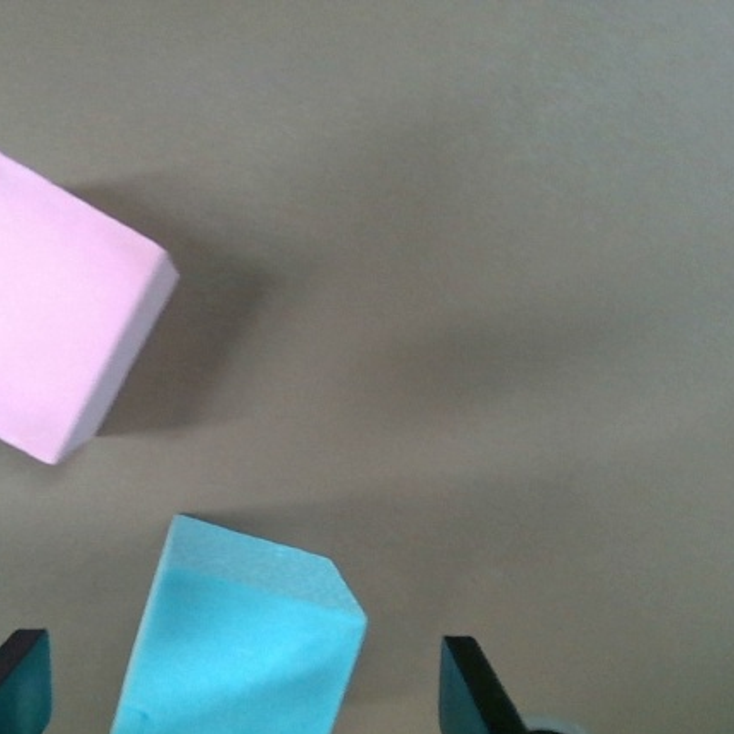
Suppose a camera move to centre the pink block at (11, 307) is too large. Which side of centre will the pink block at (11, 307) end up on, right or left? right
Which way should the light blue block at (254, 623) slide to reach the nearer side edge of the photo, right or left? left
Should a stitched panorama frame go on the right or left edge to reveal more space on the side of the gripper opposite the pink block at (11, 307)? right
